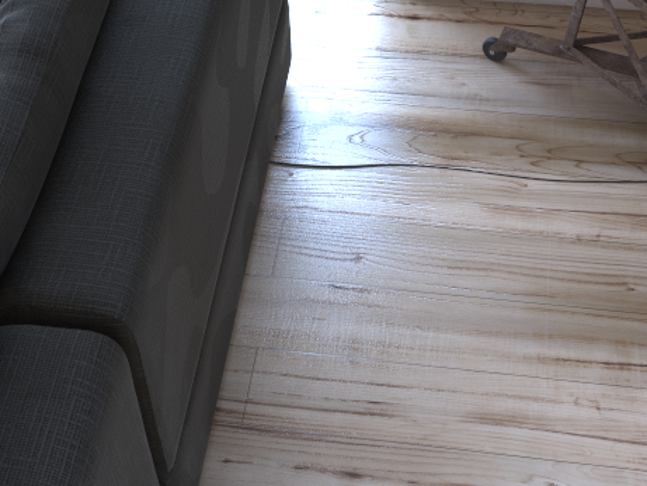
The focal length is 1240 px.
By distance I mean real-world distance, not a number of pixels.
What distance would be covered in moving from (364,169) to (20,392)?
1066 mm

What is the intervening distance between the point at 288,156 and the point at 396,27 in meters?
0.39

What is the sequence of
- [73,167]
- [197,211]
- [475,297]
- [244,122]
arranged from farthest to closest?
[475,297]
[244,122]
[197,211]
[73,167]

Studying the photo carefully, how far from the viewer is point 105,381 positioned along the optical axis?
50.0 inches

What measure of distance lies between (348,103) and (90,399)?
117 centimetres

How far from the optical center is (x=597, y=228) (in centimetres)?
210

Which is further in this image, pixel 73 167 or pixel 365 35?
pixel 365 35

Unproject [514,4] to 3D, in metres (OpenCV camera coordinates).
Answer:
(0.37, -0.47, 2.46)

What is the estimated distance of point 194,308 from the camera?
162cm

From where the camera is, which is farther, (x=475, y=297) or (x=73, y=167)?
(x=475, y=297)

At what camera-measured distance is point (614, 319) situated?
6.52 feet

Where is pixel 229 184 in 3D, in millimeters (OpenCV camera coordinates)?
(-136, -84, 1788)

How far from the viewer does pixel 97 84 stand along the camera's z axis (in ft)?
4.97

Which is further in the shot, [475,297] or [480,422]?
[475,297]

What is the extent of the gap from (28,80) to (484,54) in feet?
3.87

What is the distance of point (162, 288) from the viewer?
1424mm

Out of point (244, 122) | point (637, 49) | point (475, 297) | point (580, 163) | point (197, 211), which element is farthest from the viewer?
point (637, 49)

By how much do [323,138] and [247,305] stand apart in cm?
39

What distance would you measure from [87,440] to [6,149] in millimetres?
328

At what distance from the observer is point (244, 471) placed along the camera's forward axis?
1.83 m

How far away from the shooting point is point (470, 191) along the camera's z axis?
2159 mm

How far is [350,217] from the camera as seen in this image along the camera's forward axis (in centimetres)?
213

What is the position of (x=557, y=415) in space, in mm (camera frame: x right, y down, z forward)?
(350, 257, 1881)
